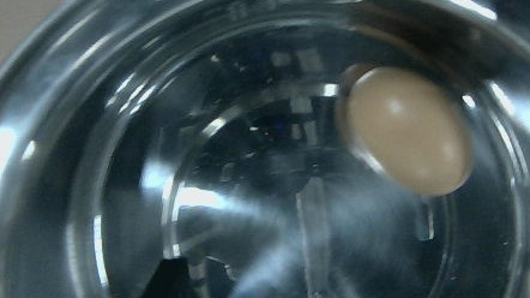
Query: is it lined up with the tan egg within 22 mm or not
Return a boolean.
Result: false
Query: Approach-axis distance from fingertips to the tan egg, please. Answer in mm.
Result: Still 73 mm.
